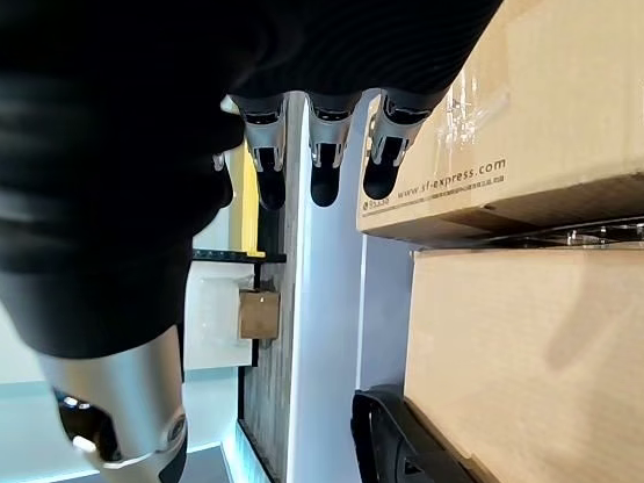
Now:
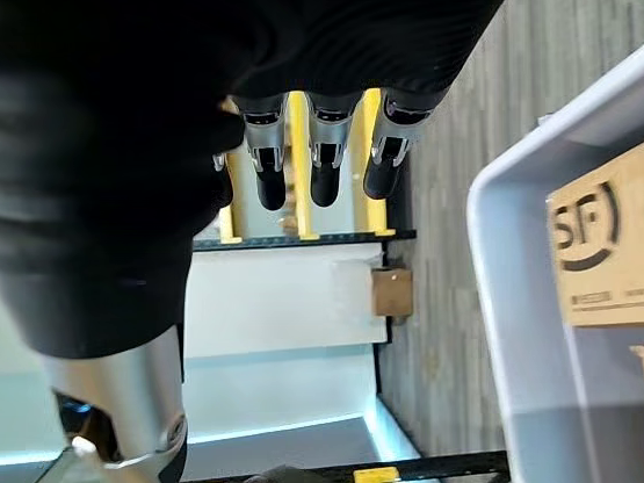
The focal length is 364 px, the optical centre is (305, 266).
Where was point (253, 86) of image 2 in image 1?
on the gripper
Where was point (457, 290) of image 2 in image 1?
hidden
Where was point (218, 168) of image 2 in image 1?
on the gripper
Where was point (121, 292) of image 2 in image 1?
on the gripper
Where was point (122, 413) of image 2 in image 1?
on the gripper
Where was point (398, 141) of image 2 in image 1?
on the gripper
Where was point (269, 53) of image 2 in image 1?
on the gripper
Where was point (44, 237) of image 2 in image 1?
on the gripper
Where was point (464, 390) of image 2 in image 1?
hidden
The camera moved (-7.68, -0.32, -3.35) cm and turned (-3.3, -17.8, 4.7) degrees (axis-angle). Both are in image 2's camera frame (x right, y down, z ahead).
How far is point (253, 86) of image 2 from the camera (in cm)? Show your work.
Same point in image 1: it moves with the camera, so can't triangulate
Depth ≈ 9.4 cm
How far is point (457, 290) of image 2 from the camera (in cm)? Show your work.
Same point in image 1: hidden, so can't triangulate
Depth ≈ 129.5 cm
